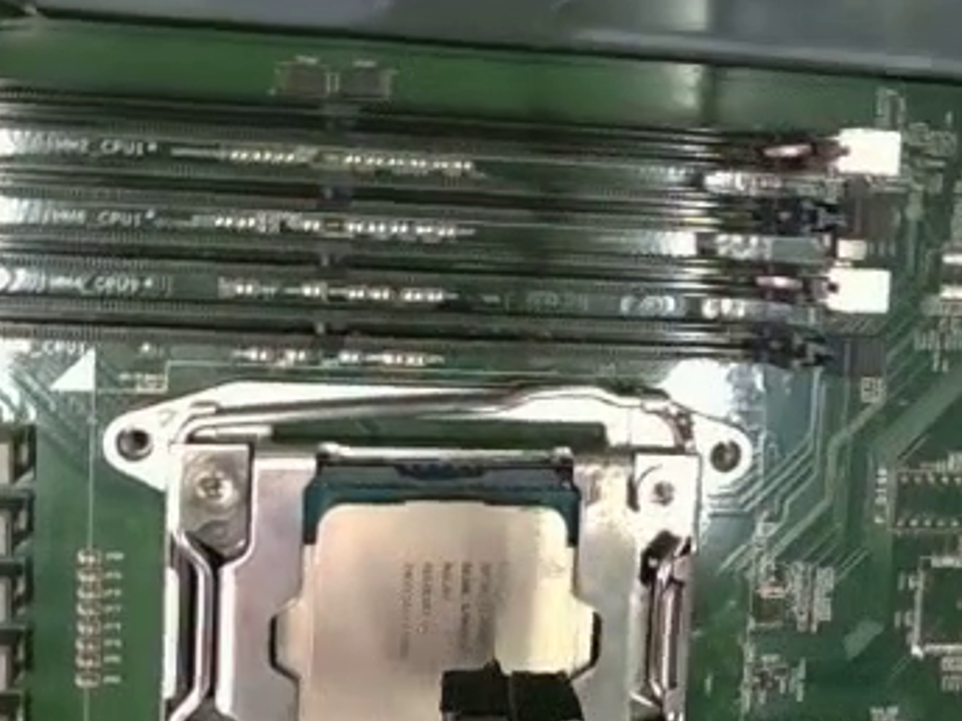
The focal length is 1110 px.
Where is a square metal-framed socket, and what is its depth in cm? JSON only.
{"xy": [373, 540], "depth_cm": 16.9}
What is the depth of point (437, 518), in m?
0.17
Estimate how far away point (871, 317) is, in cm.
16.9
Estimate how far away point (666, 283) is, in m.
0.18
